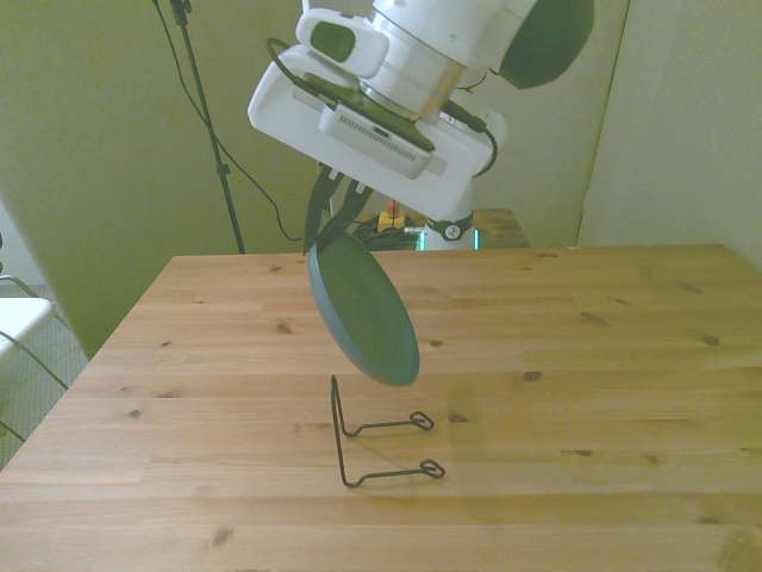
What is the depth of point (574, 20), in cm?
38.5
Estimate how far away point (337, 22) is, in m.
0.343
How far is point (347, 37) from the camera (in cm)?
34.2
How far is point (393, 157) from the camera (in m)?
0.408
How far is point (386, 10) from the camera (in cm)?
33.7
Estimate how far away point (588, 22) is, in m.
0.397
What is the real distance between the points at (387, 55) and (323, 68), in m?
0.052
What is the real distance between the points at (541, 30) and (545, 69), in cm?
3.4
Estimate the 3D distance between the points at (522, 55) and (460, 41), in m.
0.093
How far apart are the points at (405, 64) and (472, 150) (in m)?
0.098
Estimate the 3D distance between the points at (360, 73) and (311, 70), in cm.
4.2
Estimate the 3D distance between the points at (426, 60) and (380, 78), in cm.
3.6
